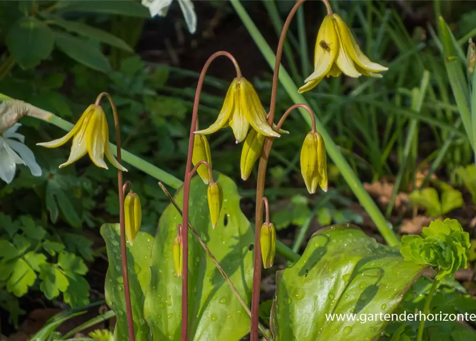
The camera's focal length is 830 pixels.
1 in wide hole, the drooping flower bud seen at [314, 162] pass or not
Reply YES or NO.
YES
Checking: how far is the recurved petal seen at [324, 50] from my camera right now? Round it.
The camera is 18 in from the recurved petal seen at [324, 50].
